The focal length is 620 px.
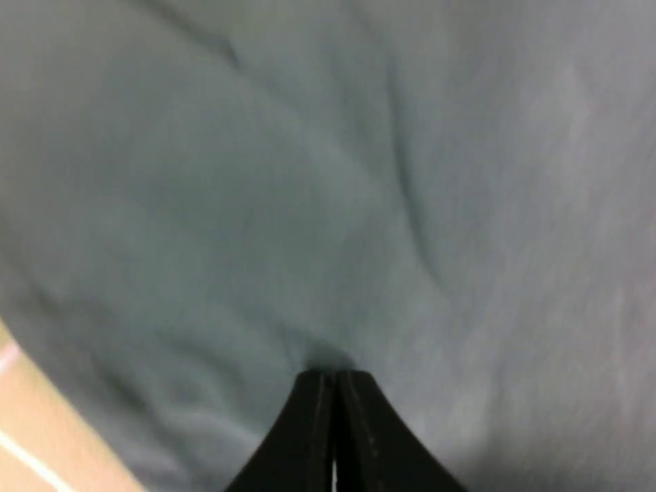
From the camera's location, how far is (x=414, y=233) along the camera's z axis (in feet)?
0.41

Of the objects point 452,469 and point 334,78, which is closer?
point 334,78

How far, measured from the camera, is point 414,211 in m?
0.12

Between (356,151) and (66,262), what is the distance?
66 millimetres

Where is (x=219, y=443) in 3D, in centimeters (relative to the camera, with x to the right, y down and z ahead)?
(-2.5, 4.5, 14.2)

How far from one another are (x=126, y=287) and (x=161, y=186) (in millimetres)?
24

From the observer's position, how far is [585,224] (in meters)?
0.12

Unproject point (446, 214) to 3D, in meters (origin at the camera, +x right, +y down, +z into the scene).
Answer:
(0.023, -0.006, 0.122)

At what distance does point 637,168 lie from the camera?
0.383ft

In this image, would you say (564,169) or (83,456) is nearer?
(564,169)

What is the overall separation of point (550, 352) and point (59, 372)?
10.7 centimetres

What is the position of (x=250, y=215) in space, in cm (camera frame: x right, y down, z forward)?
(-1.6, -0.6, 12.5)

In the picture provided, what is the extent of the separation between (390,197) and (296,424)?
4.9 cm

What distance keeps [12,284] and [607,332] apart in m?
0.13

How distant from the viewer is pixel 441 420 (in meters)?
0.14

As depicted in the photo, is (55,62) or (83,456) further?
(83,456)

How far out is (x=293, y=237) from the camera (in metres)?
0.12

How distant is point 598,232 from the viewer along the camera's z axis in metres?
0.12

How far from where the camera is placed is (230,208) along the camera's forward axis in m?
0.12

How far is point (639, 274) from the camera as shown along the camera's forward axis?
12.3 centimetres

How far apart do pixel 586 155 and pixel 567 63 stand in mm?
17
